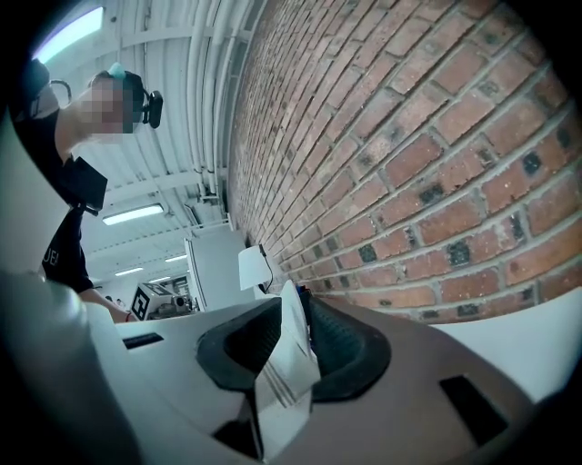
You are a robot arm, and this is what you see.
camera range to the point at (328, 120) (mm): 295
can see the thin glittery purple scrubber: 0
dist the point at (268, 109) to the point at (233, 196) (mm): 1492
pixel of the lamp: (255, 266)
